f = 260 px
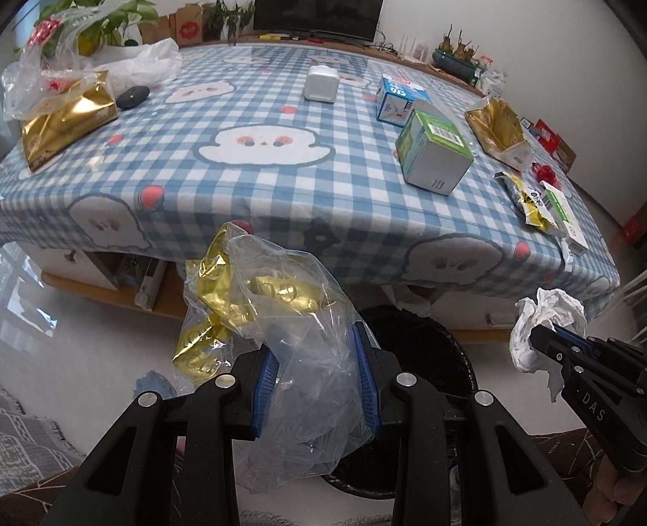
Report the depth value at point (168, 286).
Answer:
~0.434m
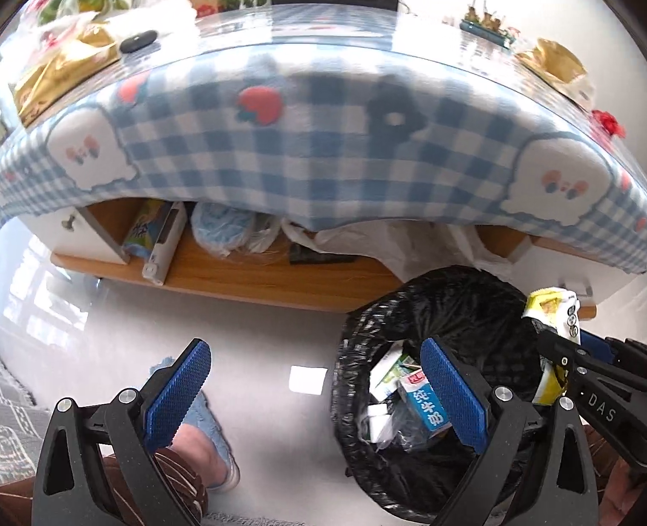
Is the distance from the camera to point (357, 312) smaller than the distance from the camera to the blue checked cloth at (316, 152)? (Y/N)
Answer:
N
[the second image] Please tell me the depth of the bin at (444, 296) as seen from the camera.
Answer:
~0.285m
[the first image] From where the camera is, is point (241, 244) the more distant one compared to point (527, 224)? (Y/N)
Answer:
N
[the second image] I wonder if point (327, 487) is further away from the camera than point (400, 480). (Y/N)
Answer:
Y
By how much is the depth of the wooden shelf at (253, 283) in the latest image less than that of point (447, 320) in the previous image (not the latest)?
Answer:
0.074m
